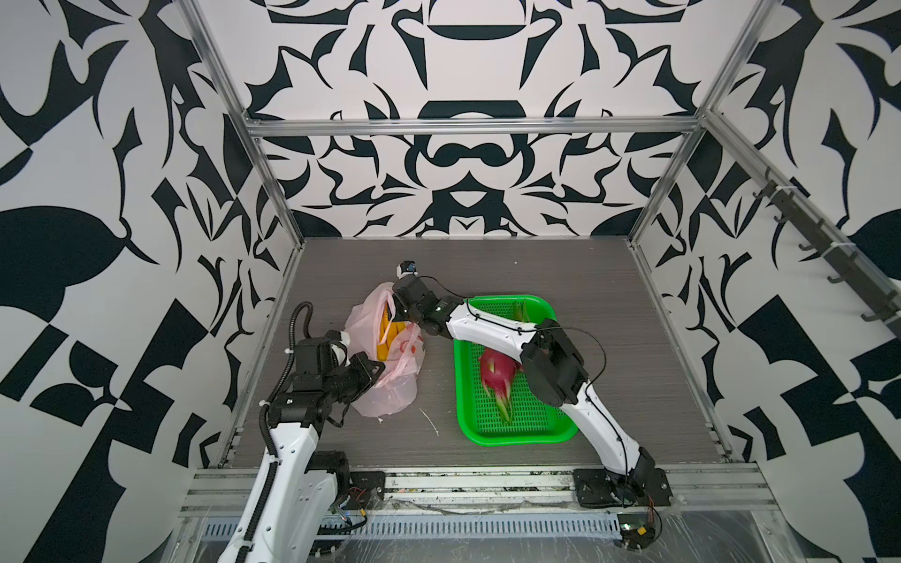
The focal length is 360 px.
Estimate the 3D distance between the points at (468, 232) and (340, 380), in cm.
74.3
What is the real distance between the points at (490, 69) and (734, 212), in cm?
68.0
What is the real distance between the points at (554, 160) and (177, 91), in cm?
94.5
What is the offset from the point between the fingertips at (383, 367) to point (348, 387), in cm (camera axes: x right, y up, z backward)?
-4.2, -0.6, 12.5
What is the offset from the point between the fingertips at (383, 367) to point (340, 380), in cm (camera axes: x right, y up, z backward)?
-5.5, 1.0, 13.6
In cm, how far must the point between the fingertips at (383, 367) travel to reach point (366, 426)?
16.8
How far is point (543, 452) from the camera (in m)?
0.809
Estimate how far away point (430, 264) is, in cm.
124.4
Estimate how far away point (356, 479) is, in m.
0.763
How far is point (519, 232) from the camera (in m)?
1.282
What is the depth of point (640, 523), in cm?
72.4
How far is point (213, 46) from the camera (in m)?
0.809
